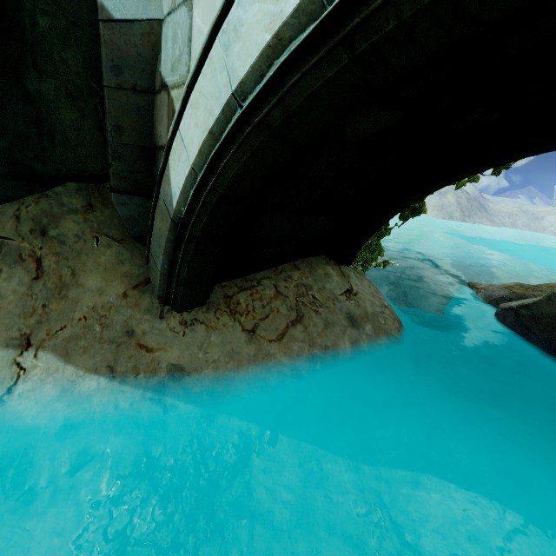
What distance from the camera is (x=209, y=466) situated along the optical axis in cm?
304

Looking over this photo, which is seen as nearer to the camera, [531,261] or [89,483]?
[89,483]

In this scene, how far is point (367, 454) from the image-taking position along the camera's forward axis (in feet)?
12.0

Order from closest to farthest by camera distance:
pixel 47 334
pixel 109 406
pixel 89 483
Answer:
pixel 89 483 < pixel 109 406 < pixel 47 334

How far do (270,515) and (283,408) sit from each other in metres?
1.09

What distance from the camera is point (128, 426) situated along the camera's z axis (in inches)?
122

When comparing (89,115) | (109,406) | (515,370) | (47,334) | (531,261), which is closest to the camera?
(109,406)

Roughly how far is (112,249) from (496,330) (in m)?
8.44

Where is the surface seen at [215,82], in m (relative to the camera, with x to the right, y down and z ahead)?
(-0.48, -1.48, 2.10)

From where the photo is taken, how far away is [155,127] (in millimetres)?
3502

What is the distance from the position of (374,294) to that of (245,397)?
3.74m

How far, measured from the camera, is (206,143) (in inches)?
92.9

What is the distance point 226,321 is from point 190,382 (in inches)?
39.5

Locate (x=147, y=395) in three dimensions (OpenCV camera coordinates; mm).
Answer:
(-1558, 1403, 3312)

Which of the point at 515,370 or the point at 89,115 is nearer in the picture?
the point at 89,115

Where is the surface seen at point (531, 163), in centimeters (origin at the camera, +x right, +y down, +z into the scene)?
(5329, -2404, 5850)

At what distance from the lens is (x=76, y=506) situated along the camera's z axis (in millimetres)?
2627

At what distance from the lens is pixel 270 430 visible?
3469mm

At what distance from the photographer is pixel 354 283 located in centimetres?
580

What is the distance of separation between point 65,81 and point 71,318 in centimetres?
301

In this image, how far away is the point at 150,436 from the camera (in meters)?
3.08

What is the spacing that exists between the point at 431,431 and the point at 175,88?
5.43m
